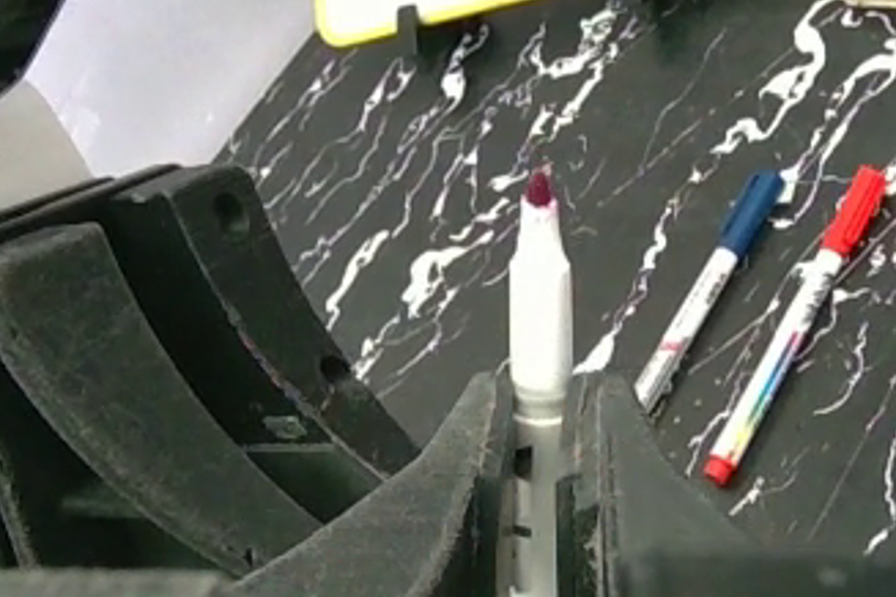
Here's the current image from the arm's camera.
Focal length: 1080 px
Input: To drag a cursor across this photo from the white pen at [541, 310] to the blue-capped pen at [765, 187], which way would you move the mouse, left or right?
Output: Right
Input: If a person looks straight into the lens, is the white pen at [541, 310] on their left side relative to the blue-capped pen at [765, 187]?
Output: No
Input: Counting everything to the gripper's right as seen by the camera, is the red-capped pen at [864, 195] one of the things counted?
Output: Yes
